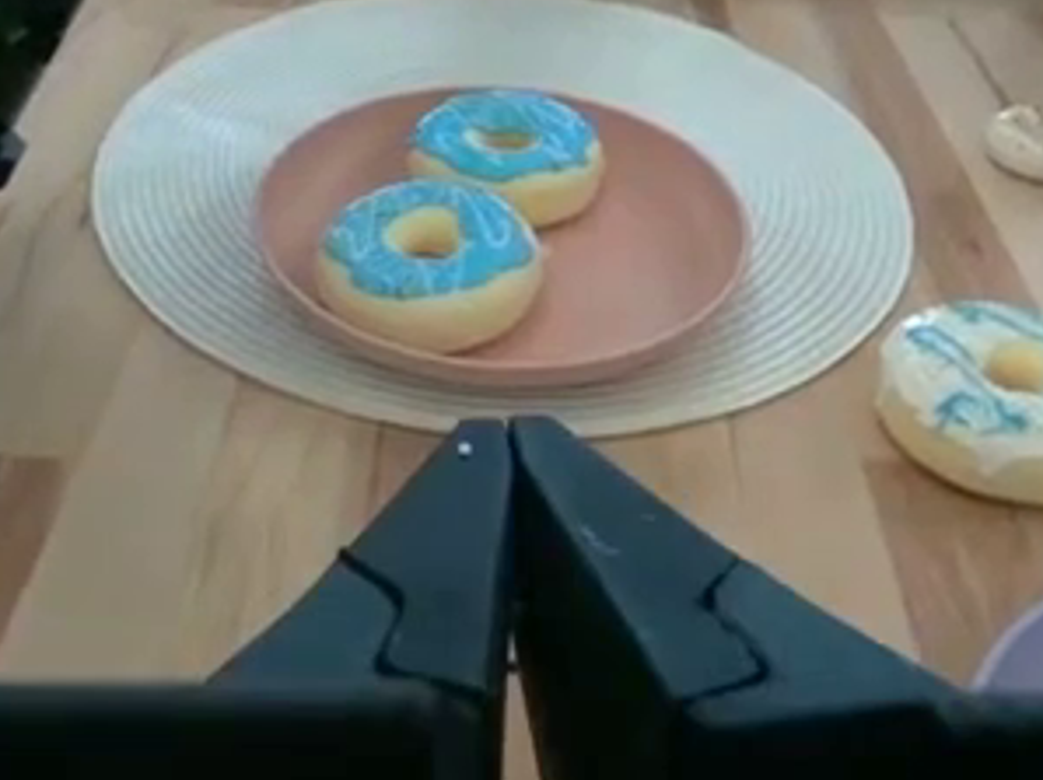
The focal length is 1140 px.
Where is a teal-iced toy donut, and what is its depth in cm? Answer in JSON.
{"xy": [509, 141], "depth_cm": 48.5}
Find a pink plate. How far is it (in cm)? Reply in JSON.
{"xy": [649, 260], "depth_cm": 45.5}
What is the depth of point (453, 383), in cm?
40.6
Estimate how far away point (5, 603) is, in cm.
33.2
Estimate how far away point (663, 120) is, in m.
0.564
